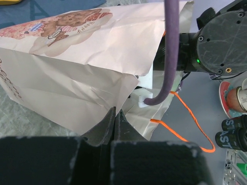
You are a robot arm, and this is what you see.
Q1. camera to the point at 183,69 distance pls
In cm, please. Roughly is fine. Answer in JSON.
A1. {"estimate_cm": 22}

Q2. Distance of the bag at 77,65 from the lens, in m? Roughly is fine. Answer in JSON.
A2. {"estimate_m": 0.14}

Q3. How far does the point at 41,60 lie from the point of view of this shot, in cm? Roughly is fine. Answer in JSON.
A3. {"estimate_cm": 16}

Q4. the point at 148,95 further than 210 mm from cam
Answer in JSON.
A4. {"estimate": false}

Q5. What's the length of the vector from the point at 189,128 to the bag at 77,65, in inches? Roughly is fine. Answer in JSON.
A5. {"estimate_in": 21}

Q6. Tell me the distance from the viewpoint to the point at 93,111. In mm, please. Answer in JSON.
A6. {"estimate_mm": 174}

